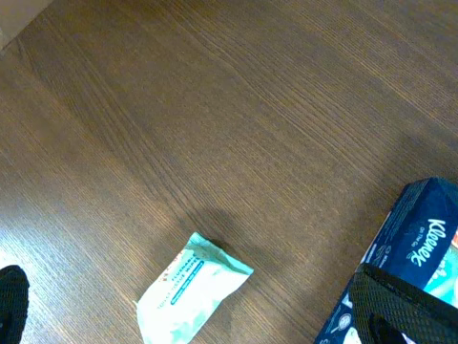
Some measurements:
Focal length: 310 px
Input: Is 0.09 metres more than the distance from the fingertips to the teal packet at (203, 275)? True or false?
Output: false
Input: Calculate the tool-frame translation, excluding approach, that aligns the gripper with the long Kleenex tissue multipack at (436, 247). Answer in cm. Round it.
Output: right by 20 and down by 10
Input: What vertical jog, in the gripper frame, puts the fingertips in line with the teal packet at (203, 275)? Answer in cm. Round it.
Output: down by 14
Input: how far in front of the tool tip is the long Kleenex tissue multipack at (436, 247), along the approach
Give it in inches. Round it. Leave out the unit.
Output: 5
